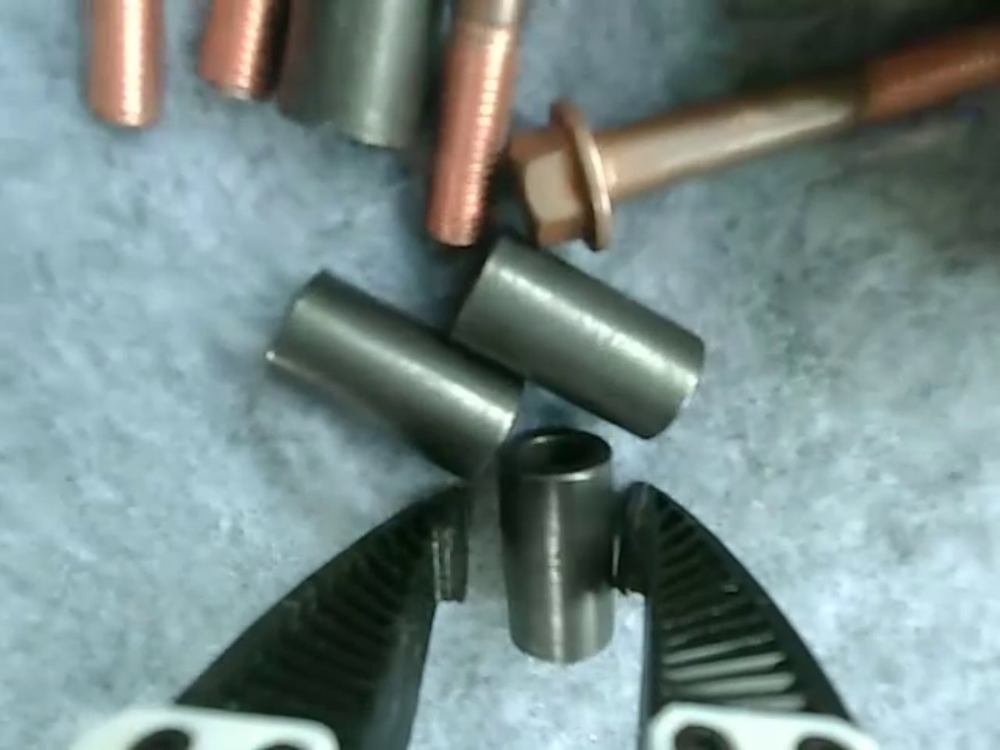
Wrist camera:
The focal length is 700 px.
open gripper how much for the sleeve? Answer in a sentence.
The physical width of the sleeve comes out to 1.7 centimeters.
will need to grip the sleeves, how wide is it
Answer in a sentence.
The span of the sleeves from edge to edge is 1.7 centimeters.
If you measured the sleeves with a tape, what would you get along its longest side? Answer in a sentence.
At its longest, the sleeves measures roughly 3.4 centimeters.
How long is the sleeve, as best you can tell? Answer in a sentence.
End to end, the sleeve spans about 3.7 centimeters.
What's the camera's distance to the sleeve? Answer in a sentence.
In this image, the depth of the sleeve is roughly 10.6 centimeters.
